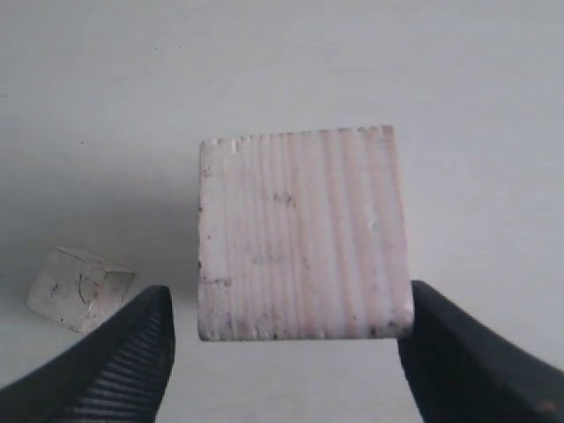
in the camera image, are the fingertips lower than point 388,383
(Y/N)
N
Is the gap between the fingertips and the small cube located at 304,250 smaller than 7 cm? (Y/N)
Y
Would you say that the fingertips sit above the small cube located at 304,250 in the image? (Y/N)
N
